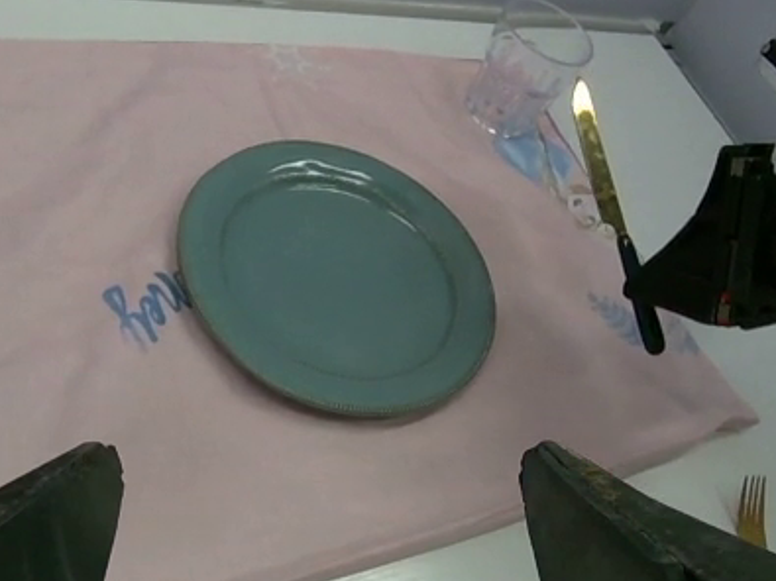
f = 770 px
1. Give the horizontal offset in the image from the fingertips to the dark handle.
The left/right gap between the gripper fingers and the dark handle measures 20.2 cm to the right.
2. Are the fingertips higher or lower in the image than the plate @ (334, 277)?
In the image, the fingertips appear lower than the plate @ (334, 277).
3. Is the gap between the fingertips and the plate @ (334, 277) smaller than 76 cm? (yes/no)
Yes.
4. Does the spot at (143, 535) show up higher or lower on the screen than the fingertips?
In the image, the spot at (143, 535) appears lower than the fingertips.
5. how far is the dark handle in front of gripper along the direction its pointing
Depth-wise, along the approach, the dark handle lies in front of the fingers by 25.7 cm.
